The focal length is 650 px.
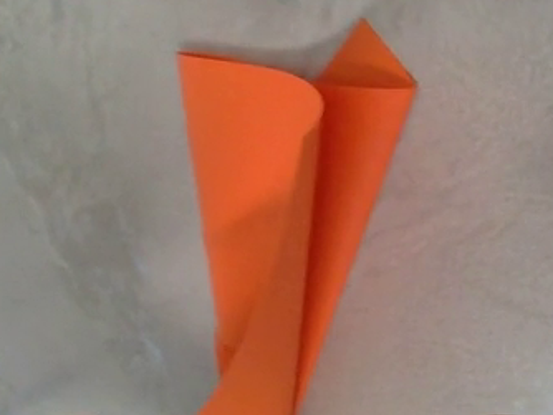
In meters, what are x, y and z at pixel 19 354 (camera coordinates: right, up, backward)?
(-0.169, -0.097, -0.430)

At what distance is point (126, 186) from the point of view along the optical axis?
23.6 cm

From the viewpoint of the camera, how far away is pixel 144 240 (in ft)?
0.793

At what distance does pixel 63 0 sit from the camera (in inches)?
8.59

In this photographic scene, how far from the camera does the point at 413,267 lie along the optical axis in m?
0.151

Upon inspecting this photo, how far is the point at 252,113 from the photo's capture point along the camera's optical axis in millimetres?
170

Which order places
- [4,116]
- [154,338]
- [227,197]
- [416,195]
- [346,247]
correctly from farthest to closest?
[4,116], [154,338], [227,197], [346,247], [416,195]

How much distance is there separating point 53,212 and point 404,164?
19.8 centimetres

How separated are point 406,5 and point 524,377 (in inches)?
3.25

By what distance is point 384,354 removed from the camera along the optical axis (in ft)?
0.557

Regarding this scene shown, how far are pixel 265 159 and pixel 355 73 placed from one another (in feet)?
0.132

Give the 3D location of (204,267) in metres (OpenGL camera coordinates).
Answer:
(-0.024, -0.020, -0.217)

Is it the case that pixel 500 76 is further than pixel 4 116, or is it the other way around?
pixel 4 116

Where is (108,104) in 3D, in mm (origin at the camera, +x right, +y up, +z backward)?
(-57, 35, -223)

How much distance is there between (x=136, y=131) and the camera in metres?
0.216

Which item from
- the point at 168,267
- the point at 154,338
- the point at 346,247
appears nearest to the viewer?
the point at 346,247

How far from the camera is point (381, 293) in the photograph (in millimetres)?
162

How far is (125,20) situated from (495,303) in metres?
0.134

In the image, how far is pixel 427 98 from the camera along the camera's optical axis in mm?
131

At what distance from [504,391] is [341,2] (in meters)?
0.093

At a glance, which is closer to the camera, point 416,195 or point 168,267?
point 416,195

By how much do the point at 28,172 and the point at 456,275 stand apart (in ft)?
0.716

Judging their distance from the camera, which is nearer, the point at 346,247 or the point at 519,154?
the point at 519,154
